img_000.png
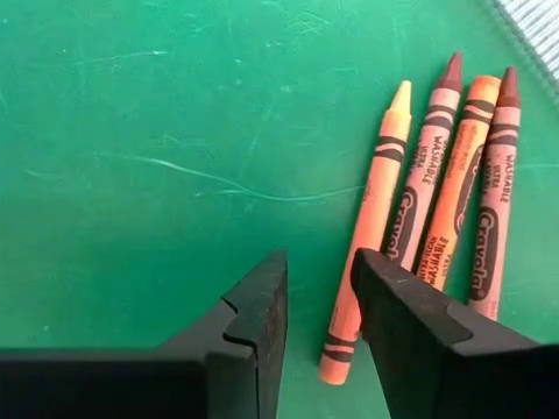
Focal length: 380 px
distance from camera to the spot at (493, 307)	11 centimeters
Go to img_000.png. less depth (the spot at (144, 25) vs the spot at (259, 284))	the spot at (259, 284)
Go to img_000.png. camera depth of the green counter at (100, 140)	11 centimeters
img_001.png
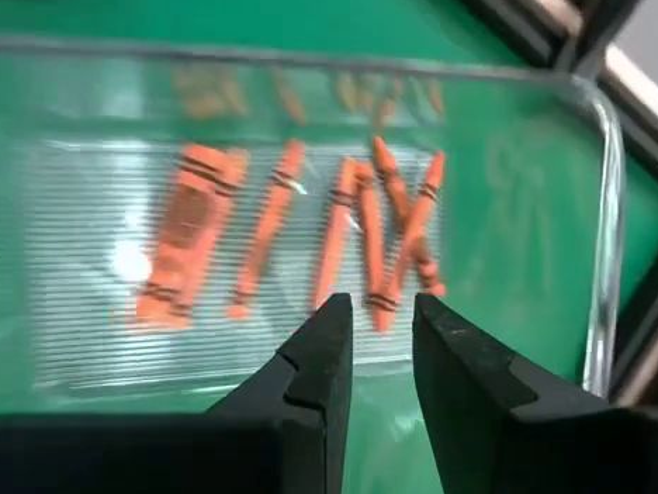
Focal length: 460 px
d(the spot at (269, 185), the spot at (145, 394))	12 centimeters
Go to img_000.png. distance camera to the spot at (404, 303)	7 centimeters
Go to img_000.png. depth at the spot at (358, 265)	10 centimeters
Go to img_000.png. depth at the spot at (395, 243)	11 centimeters
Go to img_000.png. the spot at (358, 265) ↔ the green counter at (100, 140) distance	8 centimeters
